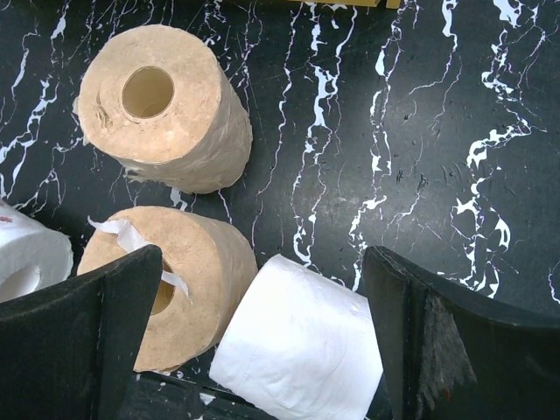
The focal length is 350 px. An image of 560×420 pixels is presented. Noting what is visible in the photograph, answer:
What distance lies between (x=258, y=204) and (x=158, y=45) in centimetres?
15.8

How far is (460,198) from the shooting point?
0.309 metres

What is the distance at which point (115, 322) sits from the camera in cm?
10.5

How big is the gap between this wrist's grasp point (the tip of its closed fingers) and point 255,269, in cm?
16.6

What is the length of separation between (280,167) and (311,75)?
9.8 centimetres

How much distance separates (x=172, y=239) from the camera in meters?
0.232

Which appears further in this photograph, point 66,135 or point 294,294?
point 66,135

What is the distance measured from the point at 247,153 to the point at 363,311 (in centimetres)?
17.8

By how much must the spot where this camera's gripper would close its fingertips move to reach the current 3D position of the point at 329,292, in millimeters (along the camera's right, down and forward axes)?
(42, 39, 93)

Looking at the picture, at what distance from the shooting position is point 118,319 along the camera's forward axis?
4.22 inches

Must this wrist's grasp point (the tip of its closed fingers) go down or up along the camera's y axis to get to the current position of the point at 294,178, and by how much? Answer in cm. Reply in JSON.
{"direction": "up", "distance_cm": 5.0}

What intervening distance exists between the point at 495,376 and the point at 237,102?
271 millimetres

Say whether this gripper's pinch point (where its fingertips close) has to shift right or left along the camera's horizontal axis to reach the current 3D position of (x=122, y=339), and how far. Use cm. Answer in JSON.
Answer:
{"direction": "left", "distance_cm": 4.3}

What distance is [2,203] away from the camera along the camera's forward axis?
0.321 m

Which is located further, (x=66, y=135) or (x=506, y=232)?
(x=66, y=135)

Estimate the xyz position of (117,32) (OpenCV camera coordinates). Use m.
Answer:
(-0.184, -0.203, 0.384)

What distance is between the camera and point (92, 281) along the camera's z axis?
97mm

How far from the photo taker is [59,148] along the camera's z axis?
0.377 metres

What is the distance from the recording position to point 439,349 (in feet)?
0.268

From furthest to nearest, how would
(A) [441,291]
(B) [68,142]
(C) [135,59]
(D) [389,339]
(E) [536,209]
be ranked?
(B) [68,142] → (E) [536,209] → (C) [135,59] → (D) [389,339] → (A) [441,291]

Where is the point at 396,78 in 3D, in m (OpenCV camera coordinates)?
(0.112, -0.130, 0.331)

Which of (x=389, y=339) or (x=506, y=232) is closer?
(x=389, y=339)

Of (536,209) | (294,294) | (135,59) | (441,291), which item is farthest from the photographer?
(536,209)

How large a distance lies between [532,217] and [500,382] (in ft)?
0.979

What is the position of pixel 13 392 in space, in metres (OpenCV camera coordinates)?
(-0.051, 0.034, 0.065)

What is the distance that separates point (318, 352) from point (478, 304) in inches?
5.96

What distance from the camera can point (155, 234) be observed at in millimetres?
234
